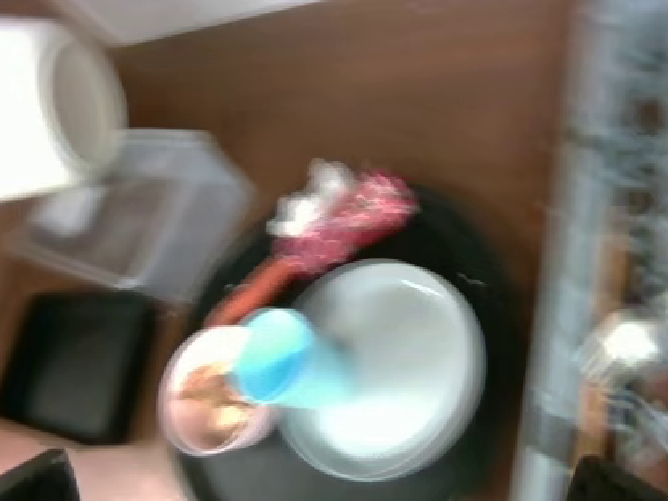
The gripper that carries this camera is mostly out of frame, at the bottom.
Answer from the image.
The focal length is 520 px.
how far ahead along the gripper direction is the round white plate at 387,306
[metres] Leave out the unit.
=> 0.350
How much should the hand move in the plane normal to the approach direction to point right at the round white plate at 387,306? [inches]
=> right 2.4 / down 5.4
